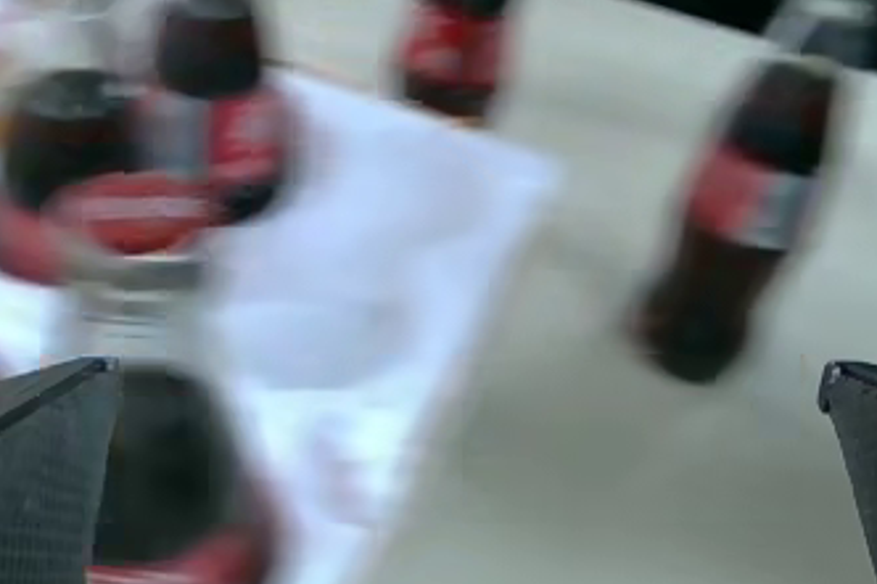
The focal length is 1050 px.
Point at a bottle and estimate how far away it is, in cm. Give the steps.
Position in the image: (751, 204)
Endpoints: (713, 143), (818, 194)
Size in pixels = √((818 − 713)² + (194 − 143)²) = 117 px
Real size ≈ 4.3 cm
Distance from the camera = focal length × real size ÷ size in pixels = 1050 × 4.3 ÷ 117 = 38.6 cm
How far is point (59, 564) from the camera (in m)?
0.085
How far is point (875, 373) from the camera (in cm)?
9.6
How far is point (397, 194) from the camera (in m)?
0.366
